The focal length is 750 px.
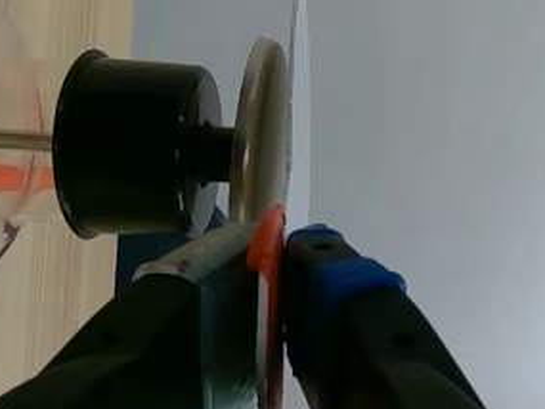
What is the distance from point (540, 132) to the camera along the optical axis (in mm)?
1292

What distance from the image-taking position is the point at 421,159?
1.38 metres

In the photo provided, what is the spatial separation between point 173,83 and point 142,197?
0.02m

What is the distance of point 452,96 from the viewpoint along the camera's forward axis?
4.122ft

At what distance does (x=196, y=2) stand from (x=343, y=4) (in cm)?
22.3

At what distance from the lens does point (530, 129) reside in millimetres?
1287

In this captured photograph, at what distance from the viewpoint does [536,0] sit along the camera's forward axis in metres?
1.10

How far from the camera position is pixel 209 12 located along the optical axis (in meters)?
1.18

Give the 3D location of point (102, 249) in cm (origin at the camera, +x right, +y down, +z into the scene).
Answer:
(-11.4, 3.1, 52.0)

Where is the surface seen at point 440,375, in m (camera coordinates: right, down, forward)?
(0.019, 0.019, 0.081)

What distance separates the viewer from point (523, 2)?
1104 mm

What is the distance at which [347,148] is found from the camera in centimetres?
137.7

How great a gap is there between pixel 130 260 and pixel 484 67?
811mm

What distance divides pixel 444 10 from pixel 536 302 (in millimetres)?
832

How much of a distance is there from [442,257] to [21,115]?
1504 millimetres

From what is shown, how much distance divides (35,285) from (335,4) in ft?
2.74

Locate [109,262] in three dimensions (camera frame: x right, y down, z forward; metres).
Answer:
(-0.112, 0.041, 0.536)

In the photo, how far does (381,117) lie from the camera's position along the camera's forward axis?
1310 mm
